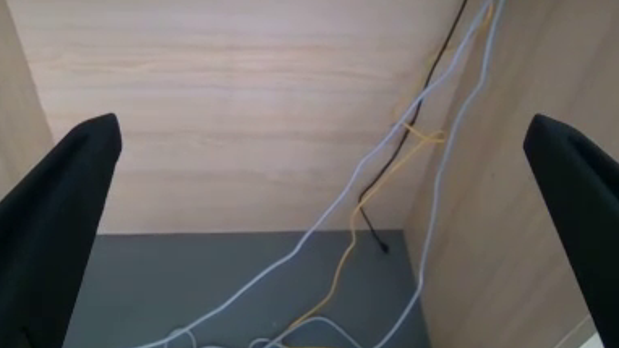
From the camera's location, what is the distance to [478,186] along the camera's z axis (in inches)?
36.87

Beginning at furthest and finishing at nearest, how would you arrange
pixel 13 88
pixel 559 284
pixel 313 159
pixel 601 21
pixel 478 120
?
pixel 313 159
pixel 478 120
pixel 13 88
pixel 559 284
pixel 601 21

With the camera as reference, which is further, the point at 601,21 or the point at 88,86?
the point at 88,86

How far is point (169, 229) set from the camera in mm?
1254

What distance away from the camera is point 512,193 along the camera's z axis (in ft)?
2.735

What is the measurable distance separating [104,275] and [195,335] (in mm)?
248

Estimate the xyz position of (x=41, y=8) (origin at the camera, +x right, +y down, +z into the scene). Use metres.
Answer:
(-0.416, -0.256, 0.818)

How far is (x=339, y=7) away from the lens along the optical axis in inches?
34.33

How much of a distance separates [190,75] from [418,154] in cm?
49.5

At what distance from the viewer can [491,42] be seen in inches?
34.27

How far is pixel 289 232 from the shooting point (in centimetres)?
129.4

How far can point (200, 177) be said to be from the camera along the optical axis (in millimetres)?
1135

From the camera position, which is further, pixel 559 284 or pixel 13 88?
pixel 13 88

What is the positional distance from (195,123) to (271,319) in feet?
1.476

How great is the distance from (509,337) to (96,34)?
2.649ft

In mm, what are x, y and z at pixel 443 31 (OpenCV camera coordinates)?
(228, -242, 921)

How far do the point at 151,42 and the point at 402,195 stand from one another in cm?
64.0

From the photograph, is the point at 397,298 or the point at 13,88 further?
the point at 397,298

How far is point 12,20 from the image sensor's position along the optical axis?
2.706ft

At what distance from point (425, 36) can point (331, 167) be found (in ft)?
1.151

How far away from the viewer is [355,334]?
3.808 ft

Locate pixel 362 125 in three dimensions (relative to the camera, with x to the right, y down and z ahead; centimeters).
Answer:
(10.5, -9.5, 106.9)

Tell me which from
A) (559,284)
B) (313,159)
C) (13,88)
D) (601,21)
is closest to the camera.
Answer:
(601,21)
